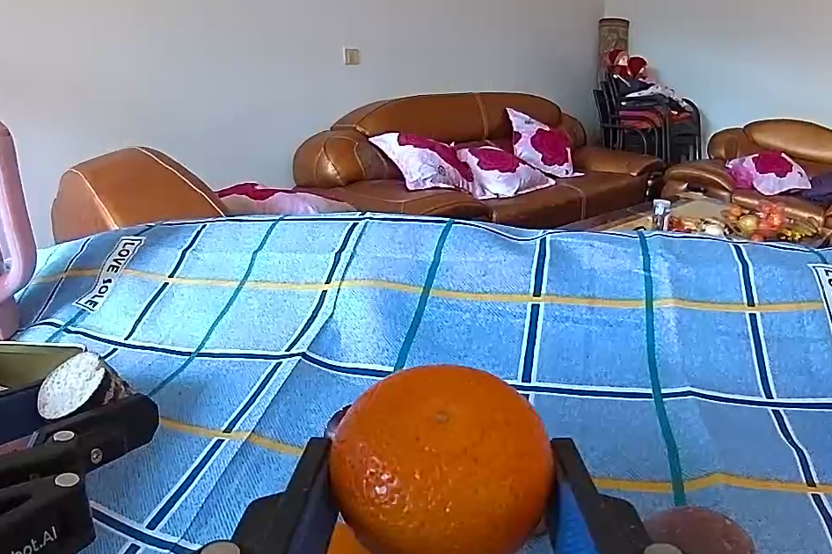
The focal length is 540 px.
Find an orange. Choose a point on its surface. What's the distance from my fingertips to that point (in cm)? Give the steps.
Where the fingertips would meet: at (440, 459), depth ≈ 12.9 cm
Orange: at (441, 461), depth ≈ 9.8 cm
Forward = object depth - fingertip depth = 9.8 - 12.9 = -3.1 cm
Right of the fingertips ≈ 0.0 cm
Down from the fingertips ≈ -0.8 cm
Straight-line distance = √(forward² + right² + down²) = √((-3.1)² + 0.0² + (-0.8)²) = 3.2 cm
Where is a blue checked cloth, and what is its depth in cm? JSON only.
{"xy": [686, 366], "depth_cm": 31.1}
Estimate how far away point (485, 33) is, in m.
3.146
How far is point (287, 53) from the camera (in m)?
2.370
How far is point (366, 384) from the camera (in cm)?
31.8
